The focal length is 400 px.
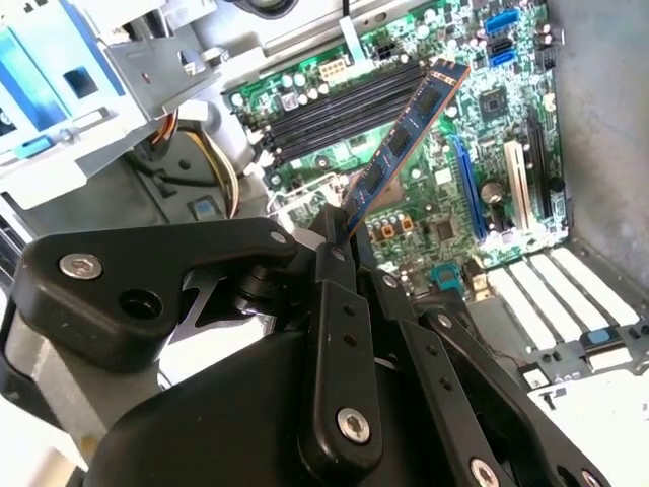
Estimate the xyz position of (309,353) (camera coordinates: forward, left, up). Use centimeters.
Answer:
(7.9, 0.3, -2.2)

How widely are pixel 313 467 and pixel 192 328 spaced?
1.82 inches

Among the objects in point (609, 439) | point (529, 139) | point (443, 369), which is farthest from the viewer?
point (609, 439)

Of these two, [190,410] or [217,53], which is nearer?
[190,410]

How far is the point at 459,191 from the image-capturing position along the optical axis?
1.176 feet

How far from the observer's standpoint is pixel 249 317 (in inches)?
4.23

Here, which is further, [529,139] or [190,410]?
[529,139]

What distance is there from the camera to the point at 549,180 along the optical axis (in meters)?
0.351

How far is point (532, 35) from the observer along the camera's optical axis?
29.6 cm

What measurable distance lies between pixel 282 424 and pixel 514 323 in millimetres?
319

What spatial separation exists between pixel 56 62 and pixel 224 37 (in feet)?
0.557

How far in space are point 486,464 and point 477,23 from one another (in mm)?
312

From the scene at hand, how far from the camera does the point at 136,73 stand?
18.8cm

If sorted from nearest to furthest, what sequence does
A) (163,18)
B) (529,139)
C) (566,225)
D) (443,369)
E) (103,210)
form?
(443,369) → (163,18) → (103,210) → (529,139) → (566,225)

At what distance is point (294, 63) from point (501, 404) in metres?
0.287

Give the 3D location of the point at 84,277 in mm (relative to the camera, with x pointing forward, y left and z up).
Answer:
(68, 41, -6)

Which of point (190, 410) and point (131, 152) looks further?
point (131, 152)

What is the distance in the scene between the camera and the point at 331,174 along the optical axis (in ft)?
1.122

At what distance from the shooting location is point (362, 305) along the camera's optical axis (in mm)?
97

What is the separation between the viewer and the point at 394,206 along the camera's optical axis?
1.195 feet

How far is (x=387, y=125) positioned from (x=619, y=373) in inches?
9.38

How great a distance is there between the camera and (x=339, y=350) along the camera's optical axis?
0.078m

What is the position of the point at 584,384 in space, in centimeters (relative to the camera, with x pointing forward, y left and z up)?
(25.8, -17.0, -9.2)
